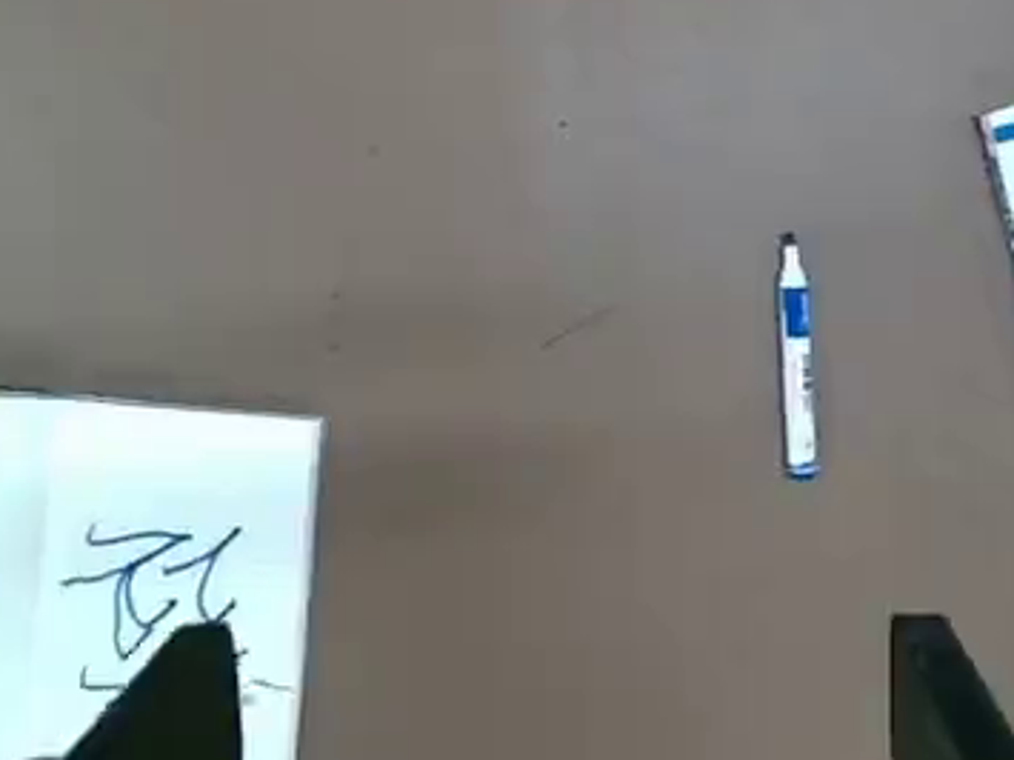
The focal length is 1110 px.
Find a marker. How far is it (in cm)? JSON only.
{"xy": [801, 361], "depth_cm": 61.5}
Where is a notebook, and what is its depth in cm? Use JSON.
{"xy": [35, 578], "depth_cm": 60.4}
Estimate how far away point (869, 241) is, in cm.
61.9
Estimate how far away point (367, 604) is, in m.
0.62
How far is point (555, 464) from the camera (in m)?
0.62
